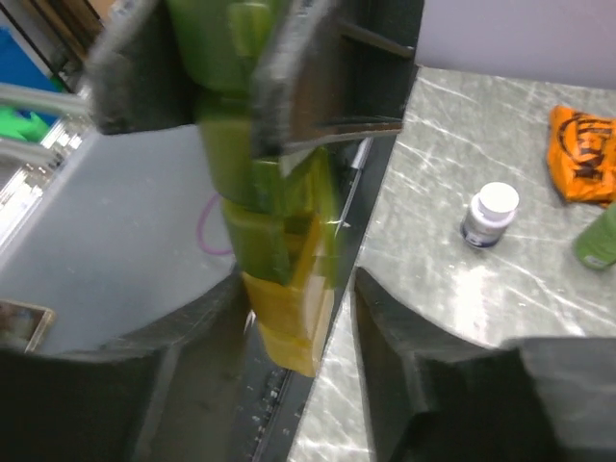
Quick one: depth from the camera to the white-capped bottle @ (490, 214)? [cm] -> 42 cm
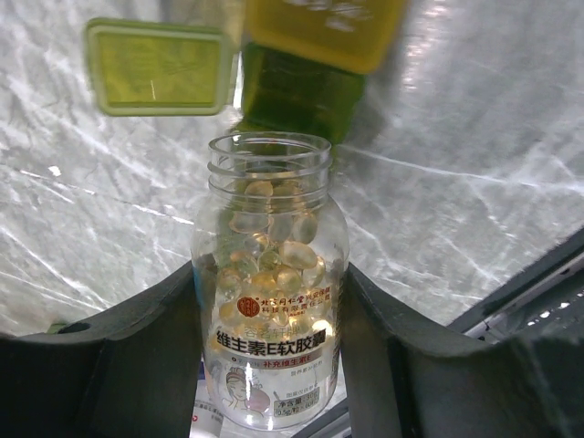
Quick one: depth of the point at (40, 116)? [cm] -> 16 cm
